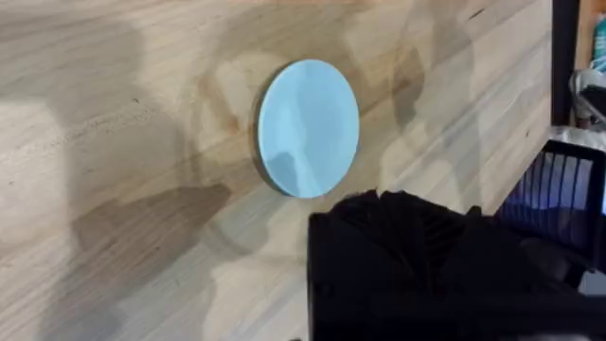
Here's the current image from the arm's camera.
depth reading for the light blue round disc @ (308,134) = 294 mm
